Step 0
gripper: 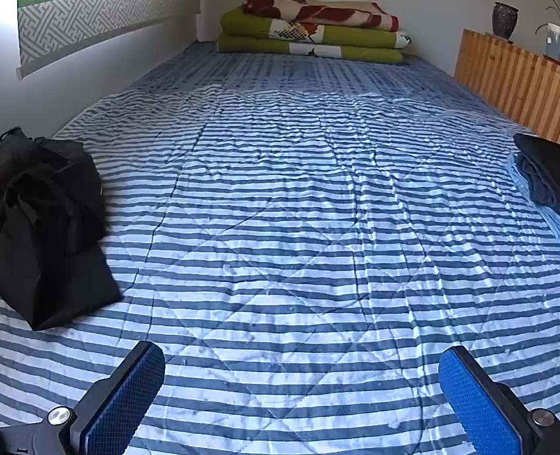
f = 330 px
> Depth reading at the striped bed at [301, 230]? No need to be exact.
about 17 inches
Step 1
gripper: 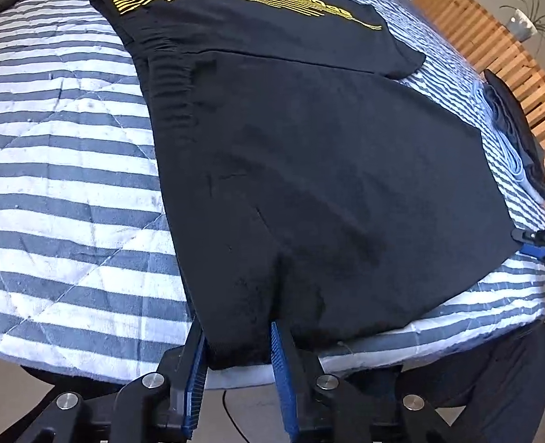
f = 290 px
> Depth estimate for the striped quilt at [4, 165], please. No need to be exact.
about 4 inches
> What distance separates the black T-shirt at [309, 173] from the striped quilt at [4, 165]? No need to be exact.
about 7 inches
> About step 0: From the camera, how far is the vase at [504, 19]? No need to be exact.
about 40 inches
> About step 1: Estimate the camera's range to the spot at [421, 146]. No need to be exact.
about 10 inches
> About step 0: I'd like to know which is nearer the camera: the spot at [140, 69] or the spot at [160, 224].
the spot at [160, 224]
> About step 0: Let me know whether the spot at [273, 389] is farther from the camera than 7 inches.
yes
